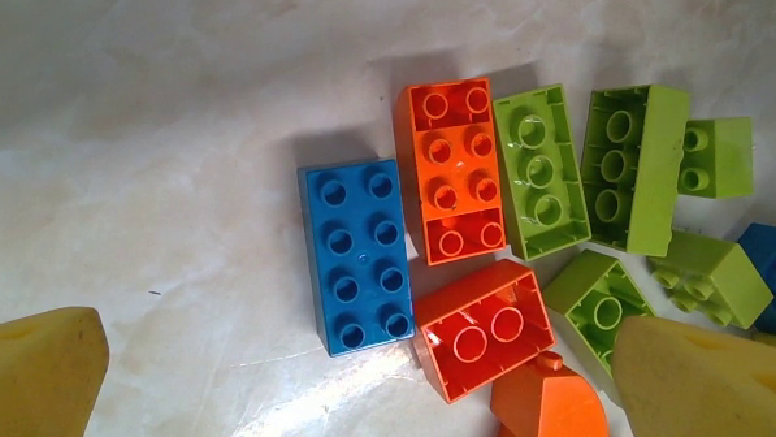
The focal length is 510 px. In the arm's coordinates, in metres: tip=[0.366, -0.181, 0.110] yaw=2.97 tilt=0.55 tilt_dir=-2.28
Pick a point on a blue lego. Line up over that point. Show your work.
Blue lego: at (352, 208)
Where the gripper would land: (282, 247)
Gap right in the image ≈ 0.020 m
Gap up in the image ≈ 0.016 m
Image right, in the arm's axes = (cos(yaw), sin(yaw)) = (cos(2.97), sin(2.97)) = (-0.985, 0.171)
Image up, in the arm's axes = (-sin(yaw), cos(yaw)) = (-0.171, -0.985)
Move = gap right * image right + gap up * image up = 0.020 * (-0.985, 0.171) + 0.016 * (-0.171, -0.985) = (-0.022, -0.012) m
New position = tip + move = (0.366, -0.181) + (-0.022, -0.012) = (0.344, -0.193) m
Length of the move = sqrt((-0.022)^2 + (-0.012)^2) = 0.025 m
Lined up already (within 0.02 m)? 0.025 >= 0.02, so no
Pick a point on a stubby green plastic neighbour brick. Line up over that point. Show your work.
Stubby green plastic neighbour brick: at (545, 212)
Where the gripper would land: (282, 247)
Gap right in the image ≈ 0.103 m
Gap up in the image ≈ 0.011 m
Image right, in the arm's axes = (cos(yaw), sin(yaw)) = (cos(2.97), sin(2.97)) = (-0.985, 0.171)
Image up, in the arm's axes = (-sin(yaw), cos(yaw)) = (-0.171, -0.985)
Move = gap right * image right + gap up * image up = 0.103 * (-0.985, 0.171) + 0.011 * (-0.171, -0.985) = (-0.103, 0.007) m
New position = tip + move = (0.366, -0.181) + (-0.103, 0.007) = (0.263, -0.174) m
Length of the move = sqrt((-0.103)^2 + 0.007^2) = 0.103 m
Lined up already (within 0.02 m)? 0.103 >= 0.02, so no
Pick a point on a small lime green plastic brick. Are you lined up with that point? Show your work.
Small lime green plastic brick: at (707, 273)
Where the gripper would land: (282, 247)
Gap right in the image ≈ 0.163 m
Gap up in the image ≈ -0.012 m
Image right, in the arm's axes = (cos(yaw), sin(yaw)) = (cos(2.97), sin(2.97)) = (-0.985, 0.171)
Image up, in the arm's axes = (-sin(yaw), cos(yaw)) = (-0.171, -0.985)
Move = gap right * image right + gap up * image up = 0.163 * (-0.985, 0.171) + (-0.012) * (-0.171, -0.985) = (-0.159, 0.040) m
New position = tip + move = (0.366, -0.181) + (-0.159, 0.040) = (0.207, -0.141) m
Length of the move = sqrt((-0.159)^2 + 0.040^2) = 0.164 m
Lined up (within 0.02 m)? 0.164 >= 0.02, so no
